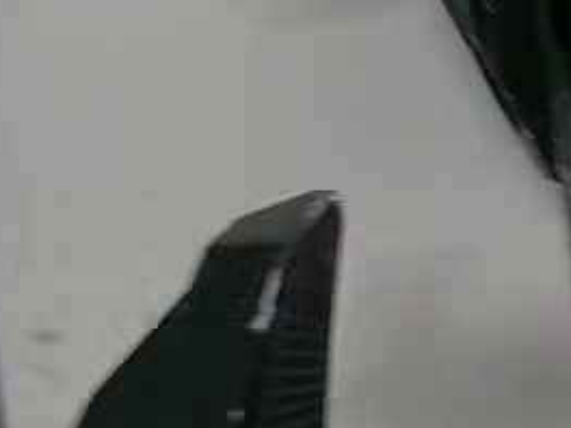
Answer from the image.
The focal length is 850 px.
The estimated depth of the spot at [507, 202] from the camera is 12.5cm.
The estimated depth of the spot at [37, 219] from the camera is 15.1cm.
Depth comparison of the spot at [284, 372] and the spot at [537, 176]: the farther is the spot at [537, 176].
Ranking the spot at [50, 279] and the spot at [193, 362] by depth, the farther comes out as the spot at [50, 279].
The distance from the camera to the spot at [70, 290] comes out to 14.7cm.
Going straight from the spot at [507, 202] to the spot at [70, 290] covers 7.2cm.
